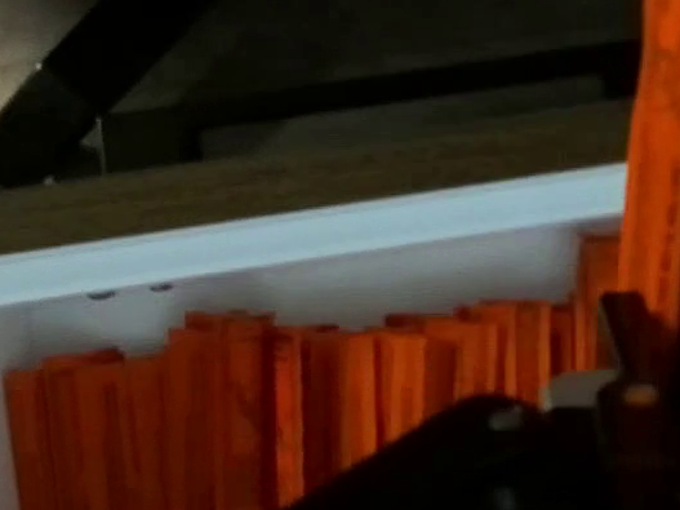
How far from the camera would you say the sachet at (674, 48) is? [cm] ~14.1cm
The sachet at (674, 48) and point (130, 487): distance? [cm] ~29.6cm
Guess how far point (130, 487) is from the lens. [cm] ~37.8cm
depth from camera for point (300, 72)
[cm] ~120.8cm
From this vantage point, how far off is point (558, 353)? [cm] ~34.7cm
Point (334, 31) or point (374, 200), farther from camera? Point (334, 31)
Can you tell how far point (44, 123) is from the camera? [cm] ~112.3cm
